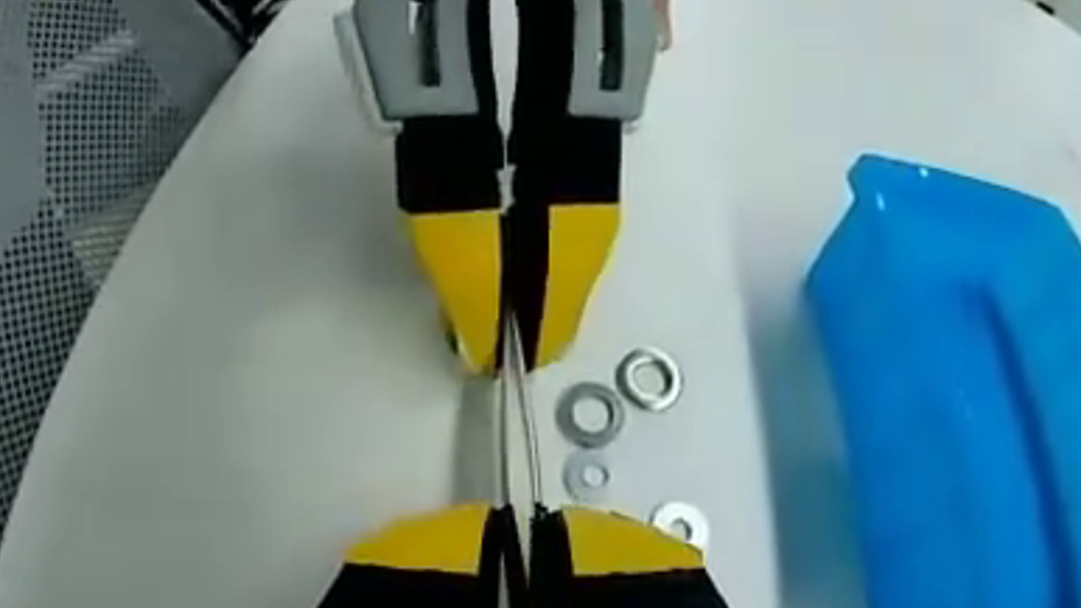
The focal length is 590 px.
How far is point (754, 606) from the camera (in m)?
0.126
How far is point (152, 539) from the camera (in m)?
0.115
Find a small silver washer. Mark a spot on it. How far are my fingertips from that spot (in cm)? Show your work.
Where the fingertips would meet: at (549, 514), depth ~ 12.5 cm
Small silver washer: at (642, 357), depth ~ 17.2 cm
Forward = object depth - fingertip depth = 17.2 - 12.5 = 4.7 cm
Right of the fingertips ~ 2.9 cm
Down from the fingertips ~ -2.8 cm
Straight-line distance = sqrt(forward**2 + right**2 + down**2) = sqrt(4.7**2 + 2.9**2 + (-2.8)**2) = 6.2 cm
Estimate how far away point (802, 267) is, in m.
0.205
